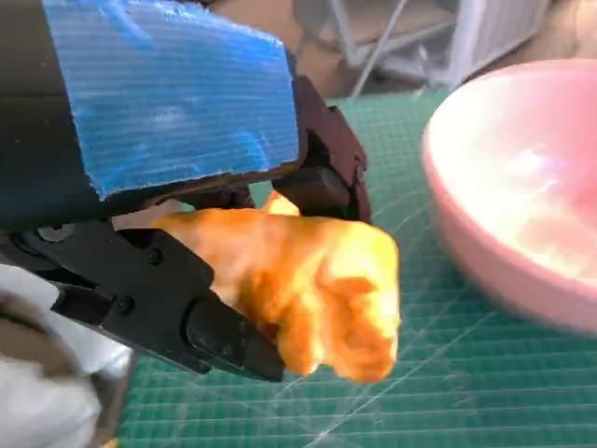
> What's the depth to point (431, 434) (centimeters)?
21 cm.
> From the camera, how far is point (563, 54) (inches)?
54 in.
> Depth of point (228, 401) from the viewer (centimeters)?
23 cm.
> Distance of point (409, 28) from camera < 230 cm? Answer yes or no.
Yes.
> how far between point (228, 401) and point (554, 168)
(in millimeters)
294 mm.
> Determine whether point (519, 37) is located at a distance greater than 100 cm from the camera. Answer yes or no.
Yes.
